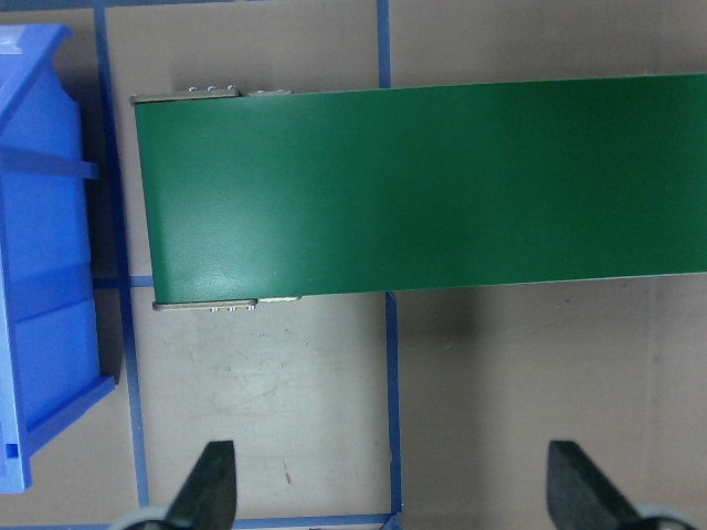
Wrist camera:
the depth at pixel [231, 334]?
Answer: about 0.467 meters
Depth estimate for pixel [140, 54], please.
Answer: about 0.439 meters
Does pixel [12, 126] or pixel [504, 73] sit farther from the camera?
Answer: pixel [504, 73]
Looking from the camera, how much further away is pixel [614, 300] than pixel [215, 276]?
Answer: about 0.081 meters
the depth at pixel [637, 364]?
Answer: about 0.476 meters
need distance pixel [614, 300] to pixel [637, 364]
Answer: about 0.066 meters
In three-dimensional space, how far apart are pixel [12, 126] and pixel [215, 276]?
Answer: about 0.168 meters
